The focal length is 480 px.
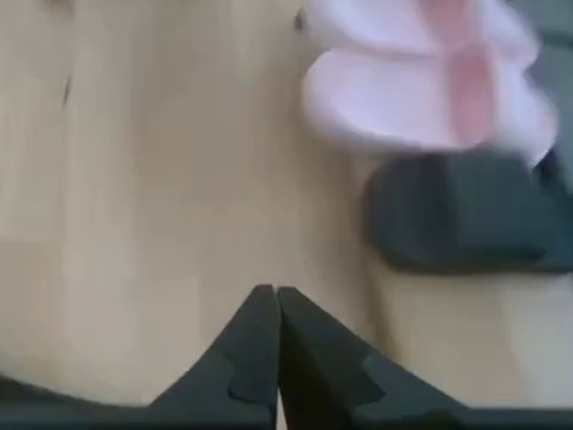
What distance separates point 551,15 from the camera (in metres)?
2.294

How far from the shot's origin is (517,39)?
18.04 inches

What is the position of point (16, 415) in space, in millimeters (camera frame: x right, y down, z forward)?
(-20, 15, 33)

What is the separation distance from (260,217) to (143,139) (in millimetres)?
112

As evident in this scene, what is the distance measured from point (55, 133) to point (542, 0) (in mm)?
2520

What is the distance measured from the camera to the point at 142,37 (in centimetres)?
40.9

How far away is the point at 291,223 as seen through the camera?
1.320ft

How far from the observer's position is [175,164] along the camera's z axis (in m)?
0.377

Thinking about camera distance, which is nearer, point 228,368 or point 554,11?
point 228,368

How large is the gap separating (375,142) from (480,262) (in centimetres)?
11.6

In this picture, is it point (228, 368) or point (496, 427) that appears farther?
point (228, 368)

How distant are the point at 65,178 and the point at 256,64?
0.207 m

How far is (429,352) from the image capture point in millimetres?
356

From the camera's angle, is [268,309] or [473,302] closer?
[268,309]

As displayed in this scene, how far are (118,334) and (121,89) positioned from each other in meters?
0.196

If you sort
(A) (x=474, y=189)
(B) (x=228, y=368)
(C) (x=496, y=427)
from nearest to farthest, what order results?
(C) (x=496, y=427) < (B) (x=228, y=368) < (A) (x=474, y=189)

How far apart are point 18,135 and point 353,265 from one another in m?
0.281

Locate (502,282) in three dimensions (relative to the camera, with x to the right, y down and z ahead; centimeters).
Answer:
(17.6, 5.6, 41.6)

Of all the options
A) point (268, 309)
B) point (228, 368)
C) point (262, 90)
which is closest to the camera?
point (228, 368)

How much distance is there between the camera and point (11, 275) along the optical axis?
297 millimetres

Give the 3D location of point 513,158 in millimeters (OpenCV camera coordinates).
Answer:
(168, -41, 381)

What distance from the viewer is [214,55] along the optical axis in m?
0.434

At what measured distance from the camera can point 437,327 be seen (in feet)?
1.209
